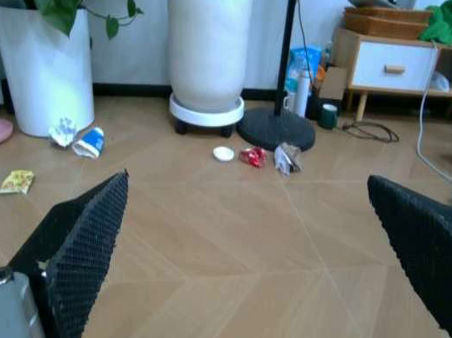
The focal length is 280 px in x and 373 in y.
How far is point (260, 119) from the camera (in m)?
1.497
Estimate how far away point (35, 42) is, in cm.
113.4
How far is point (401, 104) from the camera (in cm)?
203.2
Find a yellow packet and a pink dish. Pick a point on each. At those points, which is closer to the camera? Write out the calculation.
Yellow packet: pixel (17, 182), depth ≈ 99.7 cm
Pink dish: pixel (0, 131), depth ≈ 124.9 cm
Comparison: 99.7 < 124.9
Closer to the camera: yellow packet
